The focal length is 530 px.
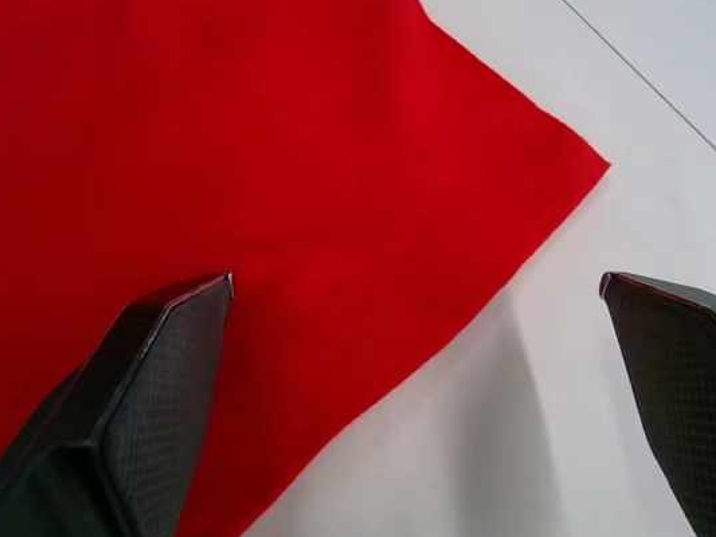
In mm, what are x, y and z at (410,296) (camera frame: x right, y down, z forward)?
(11, 6, 115)

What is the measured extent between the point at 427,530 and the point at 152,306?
0.065m

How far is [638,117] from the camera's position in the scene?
0.179m

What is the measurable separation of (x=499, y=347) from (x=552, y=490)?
0.030 metres

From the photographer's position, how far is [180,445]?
71 millimetres

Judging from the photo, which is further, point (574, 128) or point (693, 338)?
point (574, 128)

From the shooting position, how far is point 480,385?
0.361 ft

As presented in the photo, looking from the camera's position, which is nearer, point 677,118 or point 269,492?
point 269,492

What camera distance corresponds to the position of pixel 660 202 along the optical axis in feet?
0.516

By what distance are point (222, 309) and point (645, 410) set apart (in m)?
0.071

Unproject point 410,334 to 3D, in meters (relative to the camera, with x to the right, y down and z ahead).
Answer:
(0.011, 0.014, 0.111)

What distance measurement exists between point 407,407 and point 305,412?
0.069 feet

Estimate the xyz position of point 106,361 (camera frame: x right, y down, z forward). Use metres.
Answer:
(-0.029, 0.011, 0.062)

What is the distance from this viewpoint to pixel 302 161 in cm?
12.4

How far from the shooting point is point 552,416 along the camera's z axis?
110 millimetres

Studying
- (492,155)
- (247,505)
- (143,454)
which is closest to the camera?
(143,454)

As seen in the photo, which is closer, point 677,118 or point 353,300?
point 353,300

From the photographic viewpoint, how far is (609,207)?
14.7 cm

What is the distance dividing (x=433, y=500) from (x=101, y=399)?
6.7 centimetres

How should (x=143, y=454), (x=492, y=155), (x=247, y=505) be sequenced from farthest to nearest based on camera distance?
(x=492, y=155) → (x=247, y=505) → (x=143, y=454)

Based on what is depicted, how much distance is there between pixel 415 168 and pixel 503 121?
0.037m

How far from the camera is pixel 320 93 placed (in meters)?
0.137

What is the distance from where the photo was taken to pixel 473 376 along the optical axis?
11.1cm
